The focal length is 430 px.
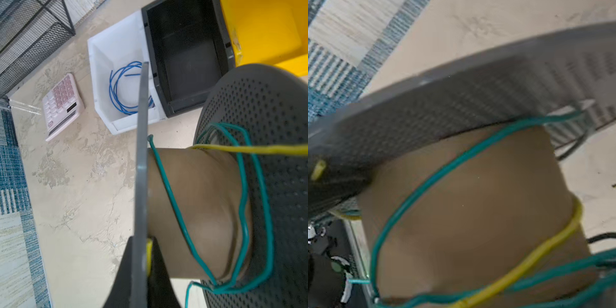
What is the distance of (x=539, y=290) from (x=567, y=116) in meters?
0.065

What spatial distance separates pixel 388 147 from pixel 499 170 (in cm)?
4.0

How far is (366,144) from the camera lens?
138 millimetres

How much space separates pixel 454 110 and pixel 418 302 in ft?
0.221

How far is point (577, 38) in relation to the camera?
12.2 centimetres

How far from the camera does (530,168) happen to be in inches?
6.54

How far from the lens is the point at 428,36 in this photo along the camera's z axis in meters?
0.606

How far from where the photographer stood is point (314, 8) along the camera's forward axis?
0.634m

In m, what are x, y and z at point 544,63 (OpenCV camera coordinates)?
(0.020, -0.023, 0.128)

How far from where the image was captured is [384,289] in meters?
0.170

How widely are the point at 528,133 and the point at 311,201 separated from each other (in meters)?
0.083

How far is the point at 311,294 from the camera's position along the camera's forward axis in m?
0.472

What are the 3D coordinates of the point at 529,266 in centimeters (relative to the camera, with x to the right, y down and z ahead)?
(2.0, 3.5, 15.4)

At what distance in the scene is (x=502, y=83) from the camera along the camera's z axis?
13.0 centimetres

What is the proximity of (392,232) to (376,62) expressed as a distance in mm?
618

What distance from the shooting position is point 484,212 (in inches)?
6.12

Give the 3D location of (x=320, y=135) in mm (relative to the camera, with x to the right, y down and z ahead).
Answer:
(-41, -5, 119)

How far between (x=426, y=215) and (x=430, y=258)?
0.56 inches
